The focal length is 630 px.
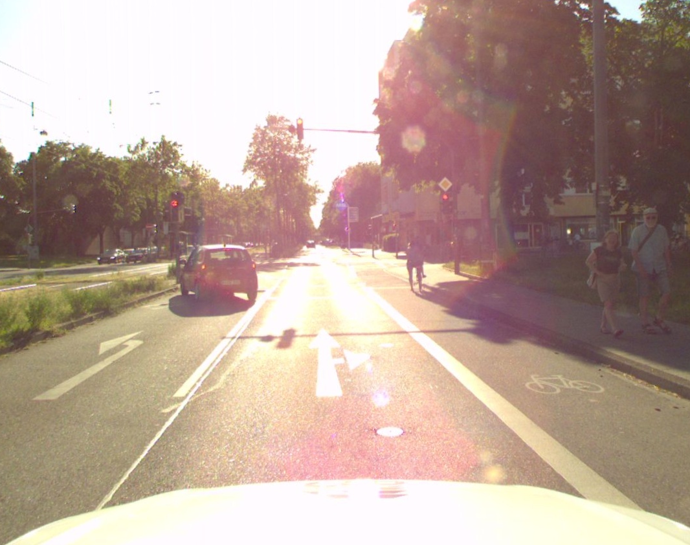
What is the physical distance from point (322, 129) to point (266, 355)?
16475 mm

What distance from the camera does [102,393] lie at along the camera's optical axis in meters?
6.58

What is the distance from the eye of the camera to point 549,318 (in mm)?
11023

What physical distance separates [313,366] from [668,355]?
4248 millimetres

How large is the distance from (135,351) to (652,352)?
22.6ft

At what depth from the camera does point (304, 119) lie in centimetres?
2367

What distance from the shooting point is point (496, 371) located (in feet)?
24.3

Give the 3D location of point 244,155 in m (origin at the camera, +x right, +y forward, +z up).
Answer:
(-9.89, 62.00, 11.63)

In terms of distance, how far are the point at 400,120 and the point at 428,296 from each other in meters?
11.3

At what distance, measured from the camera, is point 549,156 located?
2396 centimetres

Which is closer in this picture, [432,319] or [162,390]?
[162,390]

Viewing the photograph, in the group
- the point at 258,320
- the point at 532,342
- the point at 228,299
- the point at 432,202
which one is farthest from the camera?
the point at 432,202

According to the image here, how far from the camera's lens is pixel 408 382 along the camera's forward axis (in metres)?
6.93

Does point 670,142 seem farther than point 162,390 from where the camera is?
Yes

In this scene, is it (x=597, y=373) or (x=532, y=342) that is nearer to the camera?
(x=597, y=373)

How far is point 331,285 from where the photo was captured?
21.5m

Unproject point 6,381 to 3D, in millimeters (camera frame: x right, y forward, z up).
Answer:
(-3854, 7240, -1219)

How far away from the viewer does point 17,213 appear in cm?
7665

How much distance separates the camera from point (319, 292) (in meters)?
18.6

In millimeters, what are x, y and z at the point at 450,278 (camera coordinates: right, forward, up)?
(3771, 22317, -173)

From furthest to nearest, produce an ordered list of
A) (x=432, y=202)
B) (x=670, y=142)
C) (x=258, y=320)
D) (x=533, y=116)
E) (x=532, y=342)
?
(x=432, y=202), (x=670, y=142), (x=533, y=116), (x=258, y=320), (x=532, y=342)

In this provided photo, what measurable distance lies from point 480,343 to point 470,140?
61.1 ft

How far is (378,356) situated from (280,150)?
185ft
